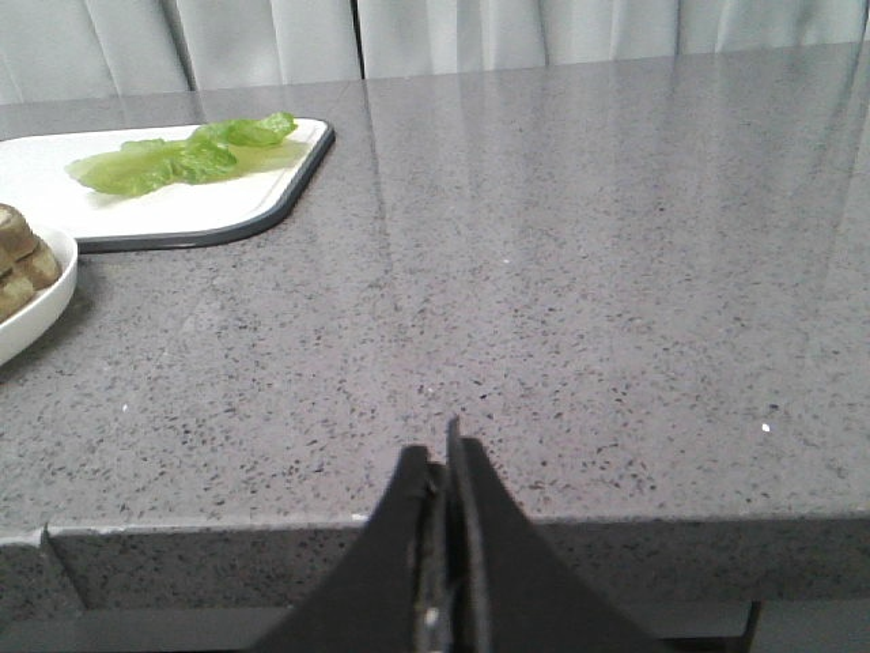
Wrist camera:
(1) The plate located at (x=19, y=332) or the bread slice located at (x=37, y=265) — which is the hand nearer to?
Solution: The nearer one: the plate.
